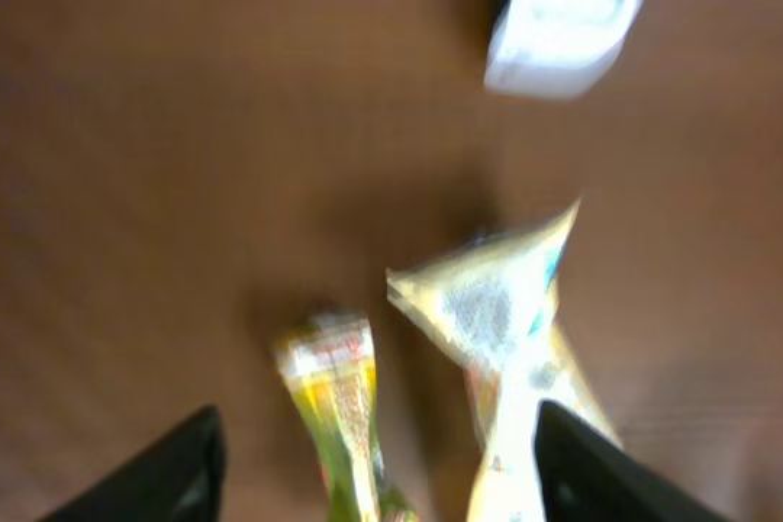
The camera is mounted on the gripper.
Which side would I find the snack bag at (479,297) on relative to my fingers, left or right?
right

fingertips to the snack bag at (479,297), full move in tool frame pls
Right 5.9 cm / down 7.5 cm / forward 17.9 cm.

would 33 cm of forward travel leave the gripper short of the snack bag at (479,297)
No.

